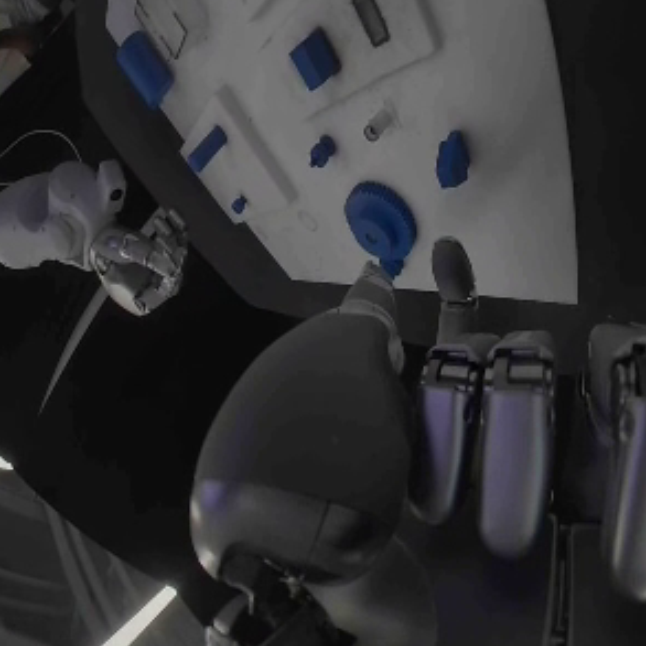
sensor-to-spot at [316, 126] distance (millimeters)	203
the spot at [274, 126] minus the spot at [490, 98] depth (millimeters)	116
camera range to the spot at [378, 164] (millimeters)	195
